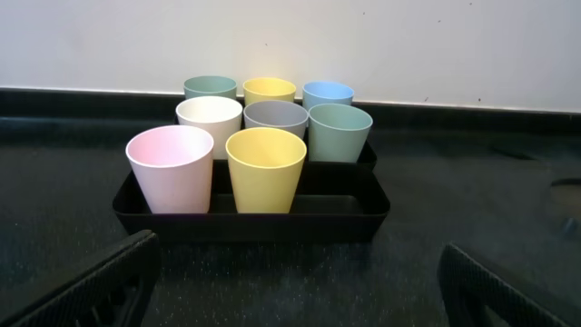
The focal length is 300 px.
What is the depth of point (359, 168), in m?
0.337
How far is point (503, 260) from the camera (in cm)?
29.4
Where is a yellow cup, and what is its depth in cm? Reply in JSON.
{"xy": [267, 150], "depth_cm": 30.6}
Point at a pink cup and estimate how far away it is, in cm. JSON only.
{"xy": [168, 153], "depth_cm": 28.8}
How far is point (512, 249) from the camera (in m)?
0.307
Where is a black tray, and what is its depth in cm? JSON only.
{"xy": [359, 203], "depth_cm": 34.5}
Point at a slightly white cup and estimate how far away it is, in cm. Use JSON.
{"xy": [209, 113], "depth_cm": 36.2}
